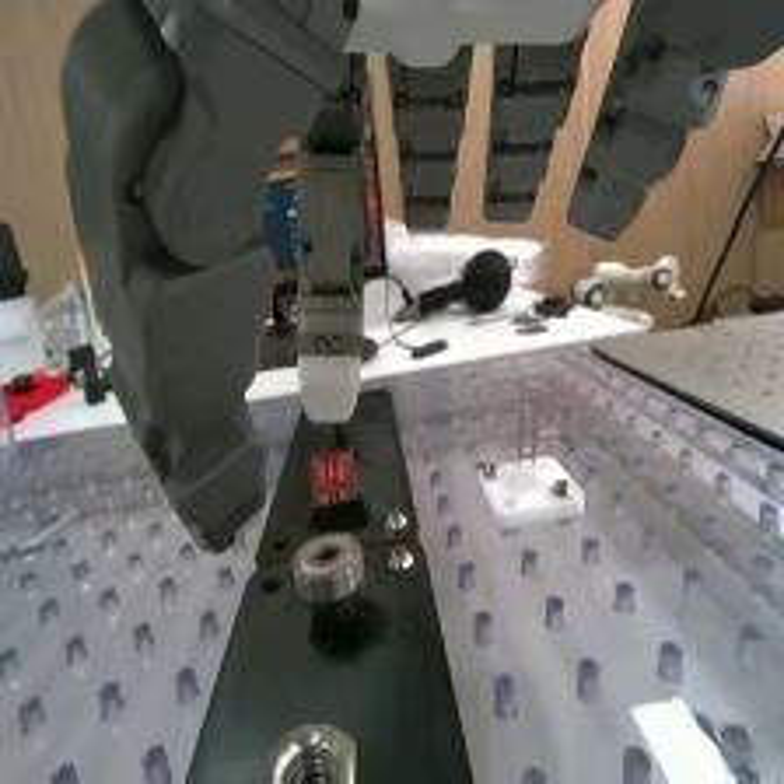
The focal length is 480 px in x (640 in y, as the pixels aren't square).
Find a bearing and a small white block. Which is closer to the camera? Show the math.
Bearing: at (327, 565), depth ≈ 15.2 cm
Small white block: at (530, 491), depth ≈ 21.1 cm
Depths: 15.2 < 21.1
Answer: bearing
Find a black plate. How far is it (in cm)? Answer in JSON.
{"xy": [376, 673], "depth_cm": 13.4}
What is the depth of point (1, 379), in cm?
109.4
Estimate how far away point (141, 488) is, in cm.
28.9
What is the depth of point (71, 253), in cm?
248.1
